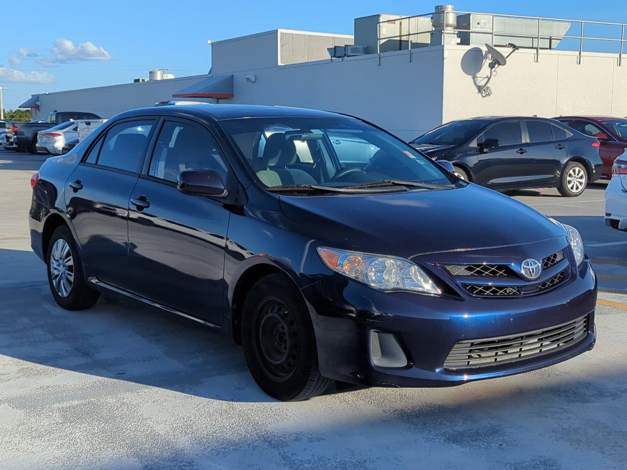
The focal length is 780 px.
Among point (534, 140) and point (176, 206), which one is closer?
point (176, 206)

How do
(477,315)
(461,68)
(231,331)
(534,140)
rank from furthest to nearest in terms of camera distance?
(461,68)
(534,140)
(231,331)
(477,315)

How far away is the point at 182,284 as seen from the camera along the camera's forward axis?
4762mm

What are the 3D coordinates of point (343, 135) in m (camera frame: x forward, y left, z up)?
(5.32, -0.21, 0.68)

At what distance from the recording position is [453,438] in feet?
12.0

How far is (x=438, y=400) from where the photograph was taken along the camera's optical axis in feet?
13.8

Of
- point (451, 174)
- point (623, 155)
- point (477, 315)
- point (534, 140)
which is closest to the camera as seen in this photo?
point (477, 315)

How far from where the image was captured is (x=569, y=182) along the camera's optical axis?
1491 centimetres

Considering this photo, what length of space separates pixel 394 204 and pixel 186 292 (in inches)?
55.0

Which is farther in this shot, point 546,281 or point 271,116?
point 271,116

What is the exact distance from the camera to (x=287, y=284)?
13.1ft

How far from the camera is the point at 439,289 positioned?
3.72m

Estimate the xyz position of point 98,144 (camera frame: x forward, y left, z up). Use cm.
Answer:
(602, 166, 70)

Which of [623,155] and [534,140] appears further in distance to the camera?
[534,140]

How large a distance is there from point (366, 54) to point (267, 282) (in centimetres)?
2144

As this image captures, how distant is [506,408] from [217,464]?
5.19 feet

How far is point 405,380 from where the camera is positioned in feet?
12.2

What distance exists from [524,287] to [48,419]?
8.20 feet

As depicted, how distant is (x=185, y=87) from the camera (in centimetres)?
3753

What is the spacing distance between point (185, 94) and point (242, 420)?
3189 cm

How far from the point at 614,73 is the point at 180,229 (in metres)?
22.5

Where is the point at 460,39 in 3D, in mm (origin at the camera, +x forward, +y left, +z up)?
(22422, -4245, 5646)

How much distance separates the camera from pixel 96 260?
5.65 meters
